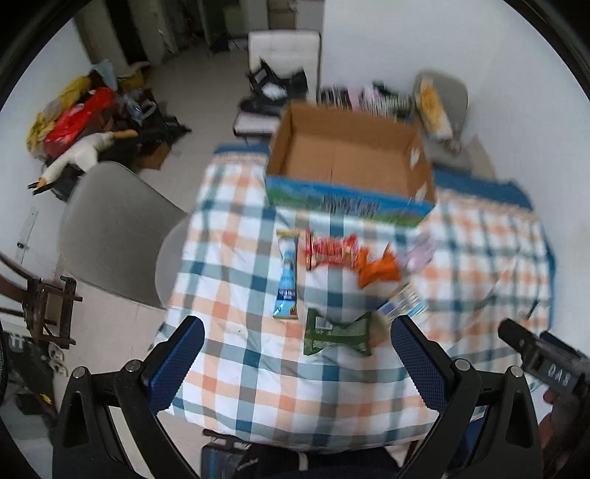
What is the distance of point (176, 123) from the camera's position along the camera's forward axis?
1.391 metres

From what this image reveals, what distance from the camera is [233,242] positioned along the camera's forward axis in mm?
440

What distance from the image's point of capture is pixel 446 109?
927 millimetres

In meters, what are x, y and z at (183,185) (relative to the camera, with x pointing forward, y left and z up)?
(1.380, 0.784, 0.450)

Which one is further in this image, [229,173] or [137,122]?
[137,122]

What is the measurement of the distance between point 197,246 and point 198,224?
52 millimetres

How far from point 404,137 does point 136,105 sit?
1997 millimetres

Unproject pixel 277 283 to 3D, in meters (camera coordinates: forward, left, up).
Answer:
(0.413, 0.036, -0.061)

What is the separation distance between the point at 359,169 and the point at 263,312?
15.56 inches

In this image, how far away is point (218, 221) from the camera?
456mm

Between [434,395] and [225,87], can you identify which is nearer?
[434,395]

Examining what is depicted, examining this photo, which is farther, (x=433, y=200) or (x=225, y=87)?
(x=225, y=87)

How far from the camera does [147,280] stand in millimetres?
680

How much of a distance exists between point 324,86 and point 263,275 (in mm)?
1239

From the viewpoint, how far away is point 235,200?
1.565 ft

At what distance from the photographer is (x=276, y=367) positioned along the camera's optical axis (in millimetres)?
352

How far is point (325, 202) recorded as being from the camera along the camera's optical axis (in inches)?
16.72
